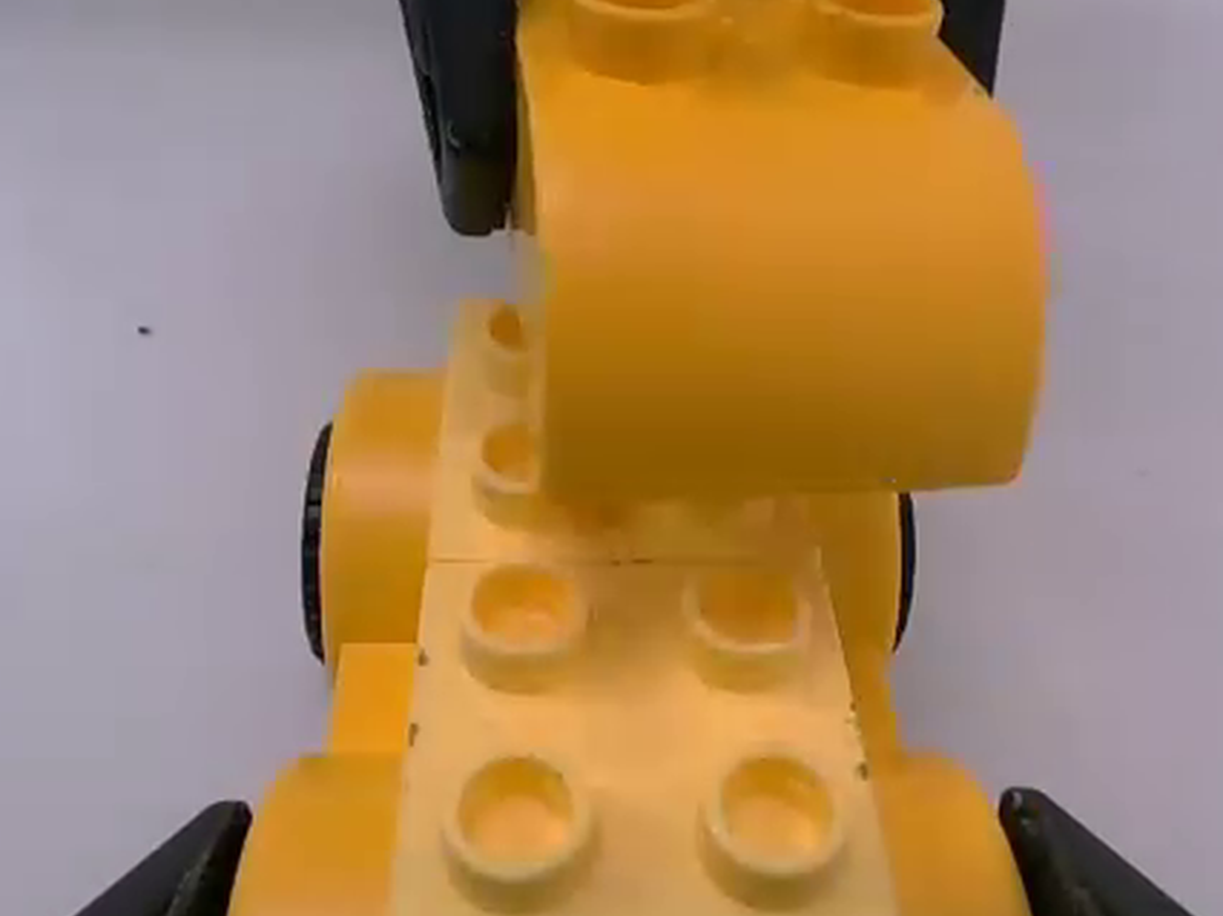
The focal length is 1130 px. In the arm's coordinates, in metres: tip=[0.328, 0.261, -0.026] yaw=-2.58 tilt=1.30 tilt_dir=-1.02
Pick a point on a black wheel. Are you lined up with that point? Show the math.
Black wheel: pixel (311, 552)
Going straight down, the gripper lands at: (631, 862)
Error right in the picture ≈ -0.031 m
Error up in the picture ≈ 0.026 m
Picture right, in the arm's axes = (cos(yaw), sin(yaw)) = (cos(-2.58), sin(-2.58)) = (-0.846, -0.533)
Picture up, in the arm's axes = (-sin(yaw), cos(yaw)) = (0.533, -0.846)
Move = error right * picture right + error up * picture up = -0.031 * (-0.846, -0.533) + 0.026 * (0.533, -0.846) = (0.040, -0.005) m
Goal = tip + move = (0.328, 0.261) + (0.040, -0.005) = (0.368, 0.256) m
Length of the move = sqrt(0.040^2 + (-0.005)^2) = 0.040 m
Lined up (within 0.02 m)? 0.040 >= 0.02, so no
